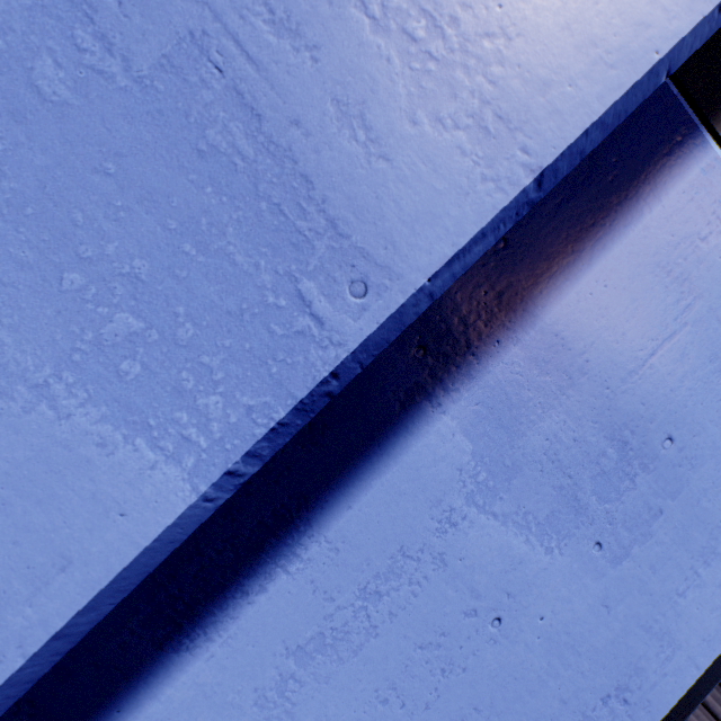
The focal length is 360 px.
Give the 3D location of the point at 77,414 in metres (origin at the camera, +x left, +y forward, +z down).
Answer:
(0.53, 0.68, 0.10)

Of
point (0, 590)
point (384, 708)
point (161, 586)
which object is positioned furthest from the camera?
point (384, 708)

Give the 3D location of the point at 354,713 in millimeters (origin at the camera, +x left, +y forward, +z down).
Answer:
(22, 1293, 1267)

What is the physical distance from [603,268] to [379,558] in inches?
53.0

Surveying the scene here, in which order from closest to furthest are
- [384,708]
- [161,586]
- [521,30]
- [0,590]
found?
[0,590] → [521,30] → [161,586] → [384,708]

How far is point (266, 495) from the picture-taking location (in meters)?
1.23

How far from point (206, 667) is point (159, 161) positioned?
4.99 feet

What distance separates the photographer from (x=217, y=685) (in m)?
1.23

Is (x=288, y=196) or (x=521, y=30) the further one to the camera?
(x=521, y=30)

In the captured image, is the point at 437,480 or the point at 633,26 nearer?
the point at 633,26

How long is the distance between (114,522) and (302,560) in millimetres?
725

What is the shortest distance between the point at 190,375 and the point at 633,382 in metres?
1.54

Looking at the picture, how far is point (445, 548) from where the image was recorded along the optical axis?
4.31 ft

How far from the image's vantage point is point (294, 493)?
1237 millimetres

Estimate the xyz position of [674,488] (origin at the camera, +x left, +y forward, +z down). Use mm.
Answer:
(-1240, 1425, 505)

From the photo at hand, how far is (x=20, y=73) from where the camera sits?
2.13 ft

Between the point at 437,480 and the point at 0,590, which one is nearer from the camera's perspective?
the point at 0,590

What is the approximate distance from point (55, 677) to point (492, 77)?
2.09 meters

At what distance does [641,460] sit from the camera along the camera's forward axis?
4.60ft

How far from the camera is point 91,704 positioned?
118cm

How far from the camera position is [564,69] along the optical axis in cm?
78

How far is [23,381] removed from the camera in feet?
2.19

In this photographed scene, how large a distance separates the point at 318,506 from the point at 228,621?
0.49 m
